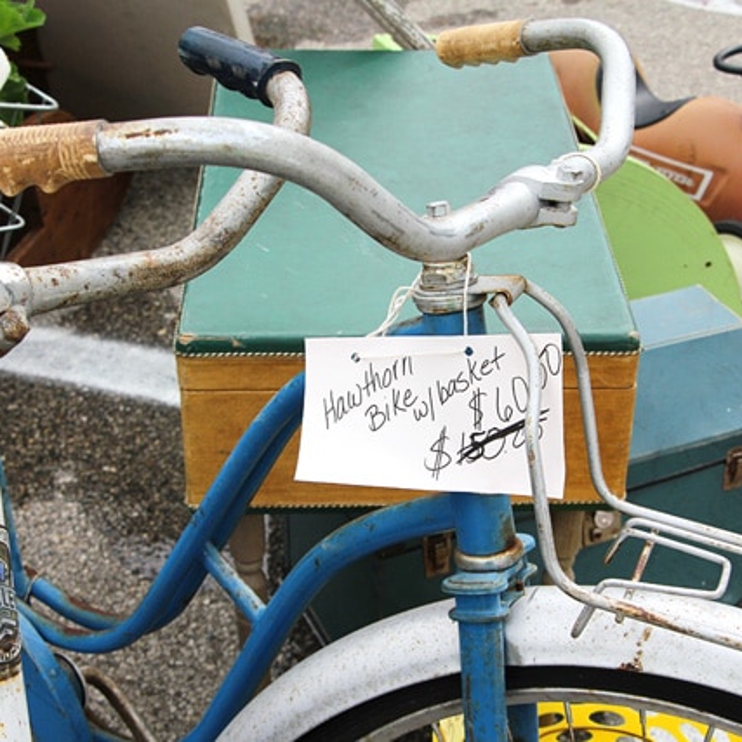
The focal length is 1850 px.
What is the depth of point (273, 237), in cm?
171.0
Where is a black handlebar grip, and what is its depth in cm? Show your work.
Location: (231, 63)
Edge pixels: (179, 42), (299, 73)
Size in pixels = sqrt((299 - 179)**2 + (73 - 42)**2) = 124 px
Physical size ~ 8.6 cm
Depth = focal length * physical size / size in pixels = 1850 * 8.6 / 124 = 128.3 cm
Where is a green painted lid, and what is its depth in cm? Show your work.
Location: (421, 169)
Edge pixels: (188, 287), (574, 148)
Size in pixels = sqrt((574 - 188)**2 + (287 - 148)**2) = 410 px
Physical size ~ 38.8 cm
Depth = focal length * physical size / size in pixels = 1850 * 38.8 / 410 = 175.1 cm
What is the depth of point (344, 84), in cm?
203.3
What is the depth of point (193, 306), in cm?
159.6
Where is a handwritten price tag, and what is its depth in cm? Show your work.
Location: (428, 414)
Edge pixels: (306, 410), (560, 417)
Size in pixels = sqrt((560 - 306)**2 + (417 - 410)**2) = 254 px
Physical size ~ 16.9 cm
Depth = focal length * physical size / size in pixels = 1850 * 16.9 / 254 = 123.1 cm
